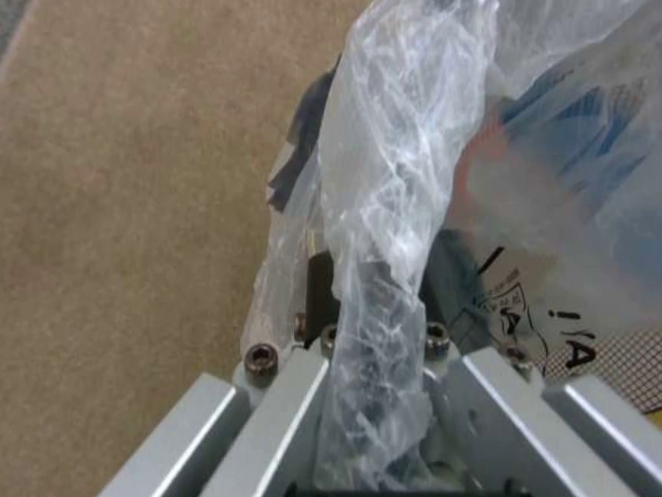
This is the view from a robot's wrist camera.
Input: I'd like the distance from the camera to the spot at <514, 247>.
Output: ~22.5 centimetres.
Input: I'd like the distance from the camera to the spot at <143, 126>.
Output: ~41.0 centimetres.
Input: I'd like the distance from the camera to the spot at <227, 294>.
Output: ~40.1 centimetres.
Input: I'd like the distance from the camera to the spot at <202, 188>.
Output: ~41.9 centimetres.
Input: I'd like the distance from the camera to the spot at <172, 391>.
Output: ~35.9 centimetres.
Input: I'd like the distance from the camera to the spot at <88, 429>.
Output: ~32.7 centimetres.
